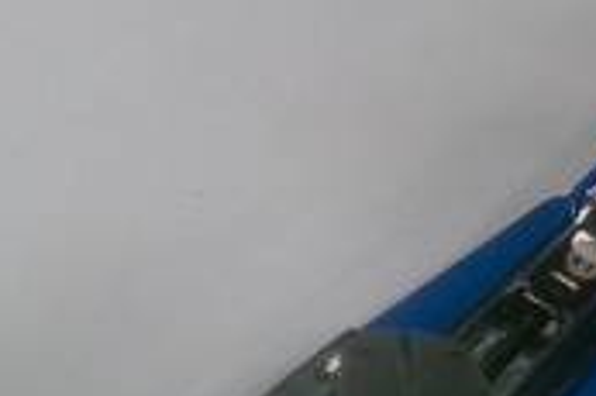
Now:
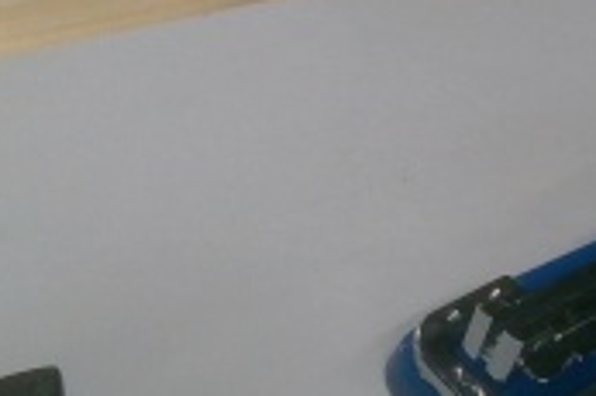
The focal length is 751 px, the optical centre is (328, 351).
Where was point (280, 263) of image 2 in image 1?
[9, 355]
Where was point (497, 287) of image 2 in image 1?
[337, 353]
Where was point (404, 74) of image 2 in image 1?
[202, 48]
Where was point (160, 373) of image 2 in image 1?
out of view
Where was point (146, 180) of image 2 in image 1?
out of view
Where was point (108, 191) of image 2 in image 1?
out of view
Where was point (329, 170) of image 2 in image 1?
[92, 195]
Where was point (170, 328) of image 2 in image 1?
out of view
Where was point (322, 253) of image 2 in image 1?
[77, 327]
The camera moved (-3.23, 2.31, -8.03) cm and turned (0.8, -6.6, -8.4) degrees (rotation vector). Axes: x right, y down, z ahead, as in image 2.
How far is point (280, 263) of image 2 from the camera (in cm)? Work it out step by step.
Same point in image 1: (9, 355)
Lens distortion: small
Without the rotation = (9, 355) rotated by (-0.8, 6.6, 8.4) degrees = (108, 327)
Shift in x = 108 - 280 = -172 px
Pixels from centre = 108 - 328 = -220 px
Depth = (focal length * move right - pixels from centre * move ahead) / shift = (751 * (-3.23) - (-220) * (-8.03)) / (-172) = (-2425.73 - 1766.6) / (-172) = -4192.33 / (-172) = 24.4 cm
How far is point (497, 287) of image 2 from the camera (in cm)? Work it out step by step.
Same point in image 1: (337, 353)
Lens distortion: small
Without the rotation = (337, 353) rotated by (-0.8, 6.6, 8.4) degrees = (423, 371)
Shift in y = 371 - 287 = 84 px
Pixels from centre = 371 - 351 = 20 px
Depth = (focal length * move down - pixels from centre * move ahead) / shift = (751 * 2.31 - 20 * (-8.03)) / 84 = (1734.81 - (-160.6)) / 84 = 1895.41 / 84 = 22.6 cm
